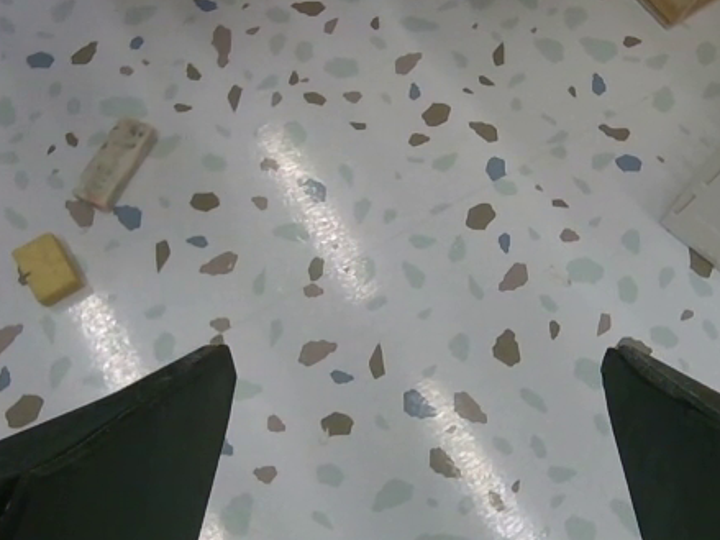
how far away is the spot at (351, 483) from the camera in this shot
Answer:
The depth is 319 millimetres.
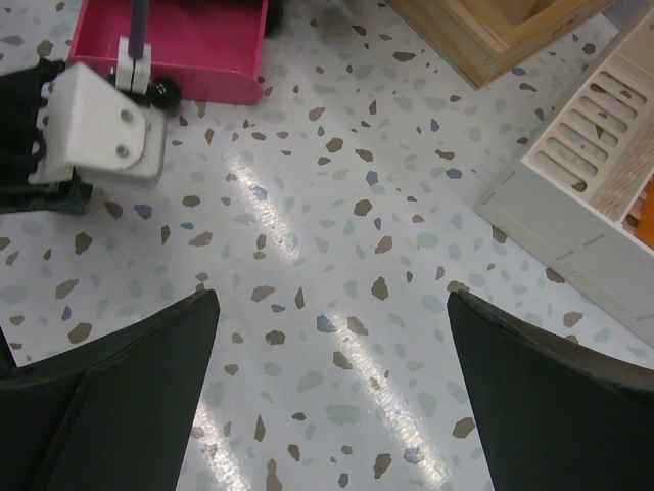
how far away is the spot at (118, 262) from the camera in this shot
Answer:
The depth is 340 millimetres.
